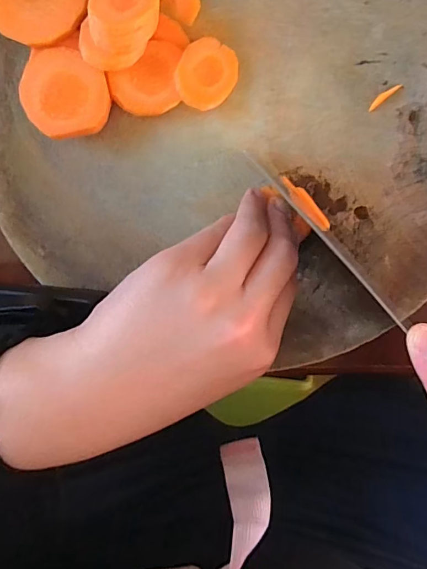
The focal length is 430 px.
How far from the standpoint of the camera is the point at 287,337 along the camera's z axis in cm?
29.1

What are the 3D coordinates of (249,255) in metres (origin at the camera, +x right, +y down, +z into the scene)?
(0.018, -0.015, 0.211)

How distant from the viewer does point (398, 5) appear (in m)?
0.237

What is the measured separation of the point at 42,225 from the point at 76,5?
13.4cm

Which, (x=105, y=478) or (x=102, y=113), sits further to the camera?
(x=105, y=478)

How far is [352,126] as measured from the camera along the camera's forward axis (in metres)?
0.255

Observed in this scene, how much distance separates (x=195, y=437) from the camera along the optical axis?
1.382 feet

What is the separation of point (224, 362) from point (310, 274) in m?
0.106

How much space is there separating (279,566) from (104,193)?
0.948 ft

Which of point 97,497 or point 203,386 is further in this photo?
point 97,497

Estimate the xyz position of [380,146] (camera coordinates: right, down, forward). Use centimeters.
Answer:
(10.6, -8.8, 25.7)

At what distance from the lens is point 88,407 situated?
192 millimetres

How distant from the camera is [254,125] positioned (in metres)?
0.259

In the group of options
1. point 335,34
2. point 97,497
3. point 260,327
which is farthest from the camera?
point 97,497

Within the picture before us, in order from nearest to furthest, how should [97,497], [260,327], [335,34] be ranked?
[260,327] → [335,34] → [97,497]

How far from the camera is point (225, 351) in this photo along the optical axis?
0.195 meters

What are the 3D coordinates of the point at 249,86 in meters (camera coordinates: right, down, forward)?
(0.022, -0.125, 0.254)

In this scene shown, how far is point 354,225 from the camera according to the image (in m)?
0.269

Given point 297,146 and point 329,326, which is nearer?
point 297,146

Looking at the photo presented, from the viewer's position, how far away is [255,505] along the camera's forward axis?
31.7 centimetres

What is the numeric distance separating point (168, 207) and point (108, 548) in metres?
0.264

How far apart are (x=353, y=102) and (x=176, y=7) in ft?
0.407

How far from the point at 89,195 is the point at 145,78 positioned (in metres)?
0.081
